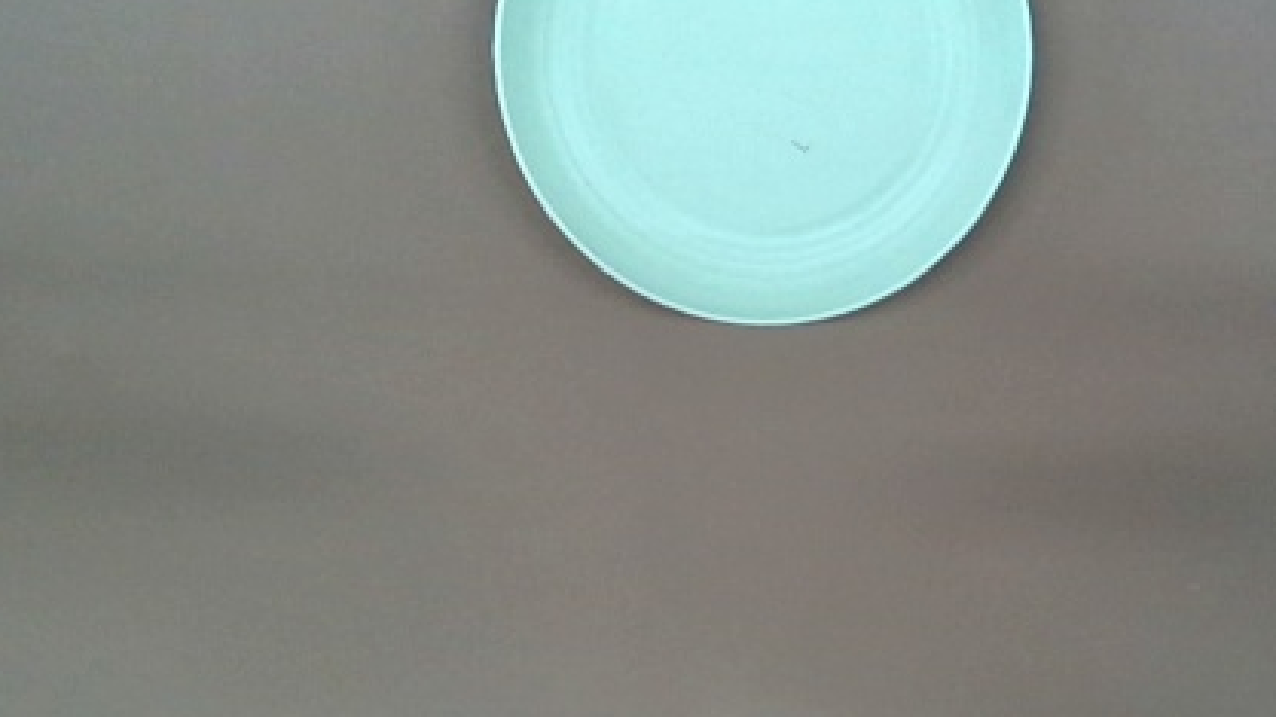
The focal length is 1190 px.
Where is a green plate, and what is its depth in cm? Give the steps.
Position in the image: (764, 28)
Endpoints: (496, 51), (1030, 51)
Size in pixels = 1030 - 496 = 534 px
Real size ≈ 22.6 cm
Distance from the camera = focal length · real size / size in pixels = 1190 · 22.6 / 534 = 50.4 cm
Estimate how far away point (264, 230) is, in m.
0.54
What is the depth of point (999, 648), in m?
0.59
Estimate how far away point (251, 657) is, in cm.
59.8
